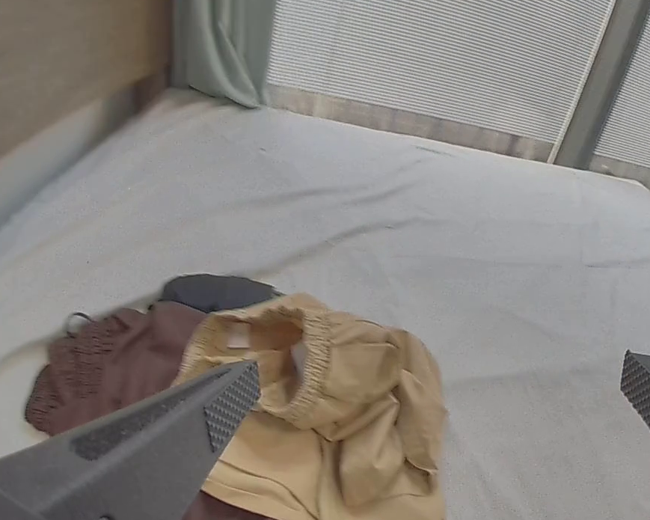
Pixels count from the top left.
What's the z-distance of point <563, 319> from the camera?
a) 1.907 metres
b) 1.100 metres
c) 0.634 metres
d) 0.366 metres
c
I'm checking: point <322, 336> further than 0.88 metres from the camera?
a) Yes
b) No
b
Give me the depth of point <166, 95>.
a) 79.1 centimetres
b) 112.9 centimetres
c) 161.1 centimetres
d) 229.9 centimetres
b
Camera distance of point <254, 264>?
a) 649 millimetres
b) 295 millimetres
a
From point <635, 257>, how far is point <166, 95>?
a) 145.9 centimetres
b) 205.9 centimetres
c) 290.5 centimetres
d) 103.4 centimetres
a
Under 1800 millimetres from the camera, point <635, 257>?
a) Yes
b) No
a
